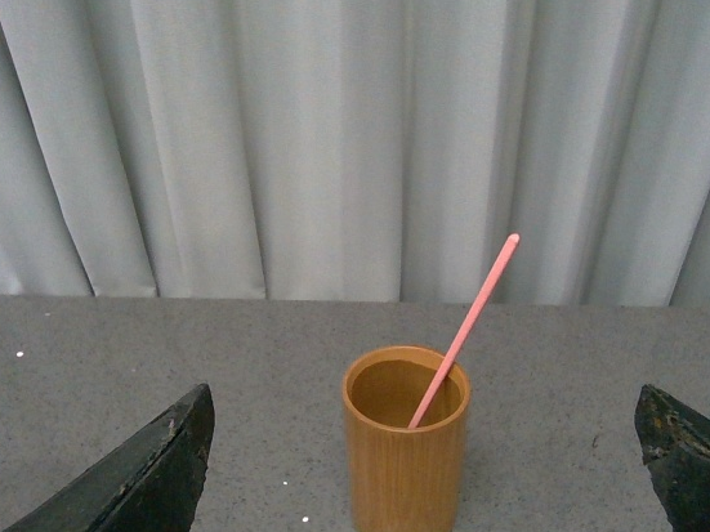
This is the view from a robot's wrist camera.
Are the camera and the point at (653, 298) separated by more than 30cm? (Y/N)
Answer:
Y.
What is the distance between the camera and the point at (245, 488)?
Answer:
I'd say 40.7cm.
What's the range from the camera to the point at (266, 455)?
Answer:
Roughly 43.6cm.
Looking at this photo, what's the depth of the point at (144, 454)?
Answer:
Estimated at 7.8cm.
